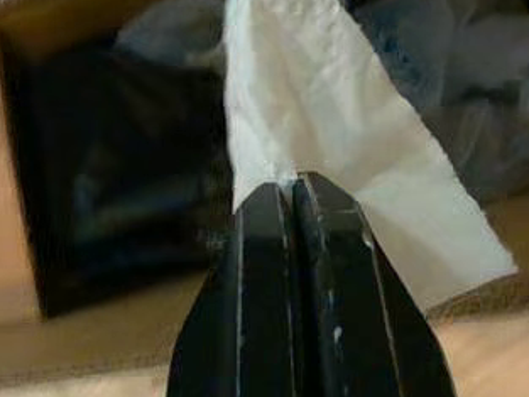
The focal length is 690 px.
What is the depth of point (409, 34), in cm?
45.9
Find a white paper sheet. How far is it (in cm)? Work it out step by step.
Position in the image: (313, 103)
Edge pixels: (235, 179), (387, 76)
Size in pixels = √((387 − 235)² + (179 − 76)²) = 184 px
Physical size ≈ 3.4 cm
Depth = focal length × physical size / size in pixels = 690 × 3.4 / 184 = 12.8 cm
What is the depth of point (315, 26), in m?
0.128
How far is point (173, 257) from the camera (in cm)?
39.5
